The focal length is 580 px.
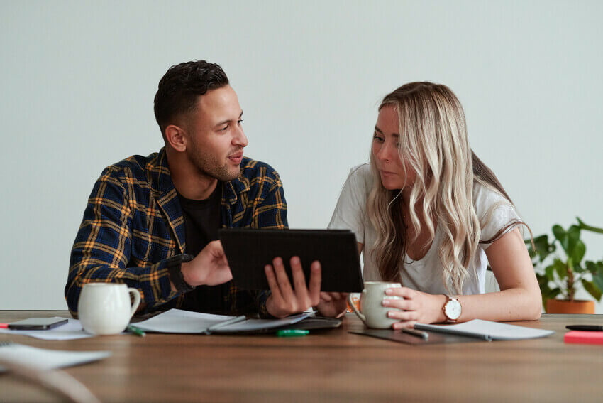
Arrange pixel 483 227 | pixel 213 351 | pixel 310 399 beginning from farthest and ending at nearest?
pixel 483 227 → pixel 213 351 → pixel 310 399

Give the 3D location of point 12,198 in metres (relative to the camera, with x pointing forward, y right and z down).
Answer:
(3.33, -1.65, -0.02)

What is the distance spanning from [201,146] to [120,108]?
1.67 m

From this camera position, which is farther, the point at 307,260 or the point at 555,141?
the point at 555,141

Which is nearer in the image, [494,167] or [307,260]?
[307,260]

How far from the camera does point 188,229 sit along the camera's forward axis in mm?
1855

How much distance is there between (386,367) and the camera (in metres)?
0.87

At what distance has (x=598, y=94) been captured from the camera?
3.41m

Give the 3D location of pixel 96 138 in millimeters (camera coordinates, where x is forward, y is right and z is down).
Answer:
(3326, -1174, -361)

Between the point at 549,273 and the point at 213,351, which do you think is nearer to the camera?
the point at 213,351

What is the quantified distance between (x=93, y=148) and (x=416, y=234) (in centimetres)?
221

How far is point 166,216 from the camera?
5.86 feet

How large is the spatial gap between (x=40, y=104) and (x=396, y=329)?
9.27 ft

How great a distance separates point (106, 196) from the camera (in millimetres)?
1696

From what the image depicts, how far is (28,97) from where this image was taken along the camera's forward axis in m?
3.33

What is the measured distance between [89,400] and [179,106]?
1416mm

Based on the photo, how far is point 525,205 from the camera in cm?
344

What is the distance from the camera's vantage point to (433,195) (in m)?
1.69

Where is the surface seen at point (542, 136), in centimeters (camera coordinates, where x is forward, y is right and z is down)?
(342, 141, -38)

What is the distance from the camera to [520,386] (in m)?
0.77

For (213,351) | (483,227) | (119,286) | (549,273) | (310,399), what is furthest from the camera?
(549,273)

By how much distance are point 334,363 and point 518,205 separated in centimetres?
284

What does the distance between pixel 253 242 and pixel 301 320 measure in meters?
0.23
